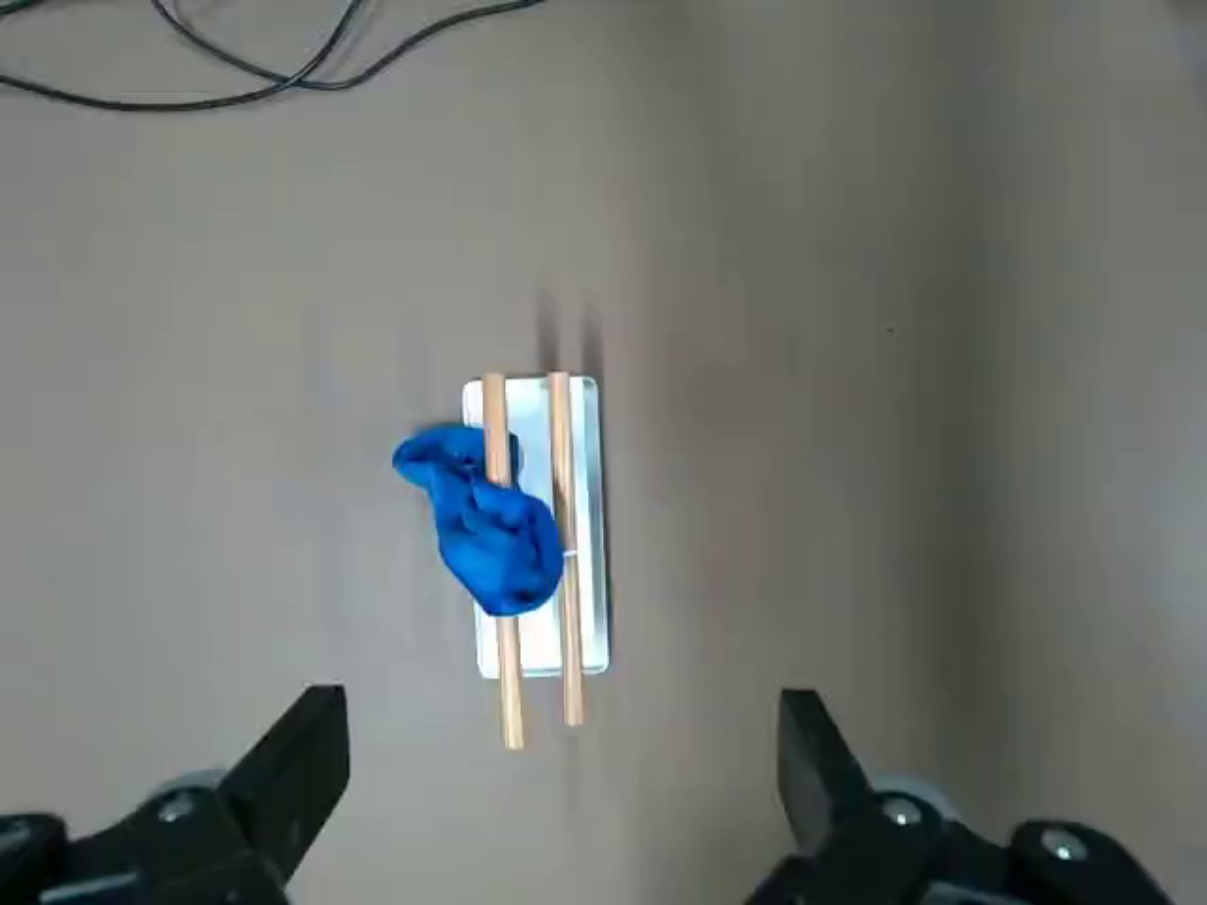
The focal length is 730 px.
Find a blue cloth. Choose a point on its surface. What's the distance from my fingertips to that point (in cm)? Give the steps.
Where the fingertips would meet: pixel (568, 700), depth ~ 15.6 cm
Blue cloth: pixel (500, 542), depth ~ 43.9 cm
Ahead = object depth - fingertip depth = 43.9 - 15.6 = 28.3 cm
Right of the fingertips ~ -5.5 cm
Down from the fingertips ~ -0.3 cm
Straight-line distance = sqrt(ahead**2 + right**2 + down**2) = sqrt(28.3**2 + (-5.5)**2 + (-0.3)**2) = 28.8 cm
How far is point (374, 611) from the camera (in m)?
0.59
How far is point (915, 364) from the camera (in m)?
0.59
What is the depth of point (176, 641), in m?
0.59
